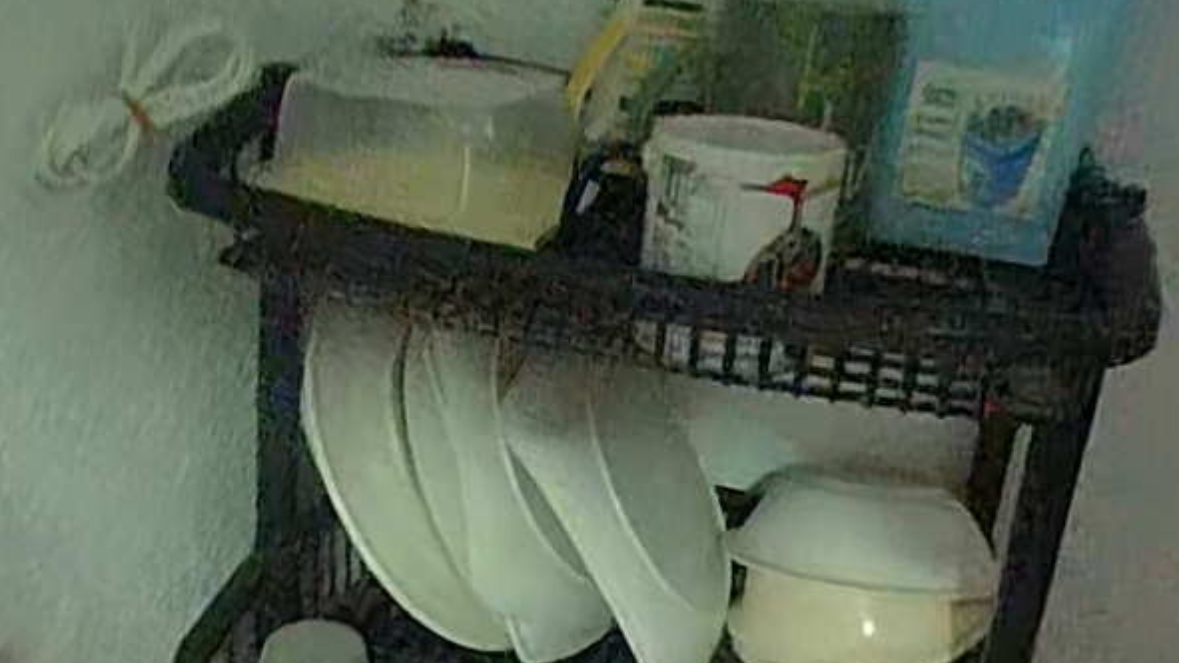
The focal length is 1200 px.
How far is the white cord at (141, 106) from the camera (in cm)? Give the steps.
Opposite edges: (34, 177), (229, 31)
Real size ≈ 11.2 cm
Size in the image = √((229 − 34)² + (177 − 31)²) = 244 px
Distance from the camera = focal length × real size ÷ size in the image = 1200 × 11.2 ÷ 244 = 55.1 cm
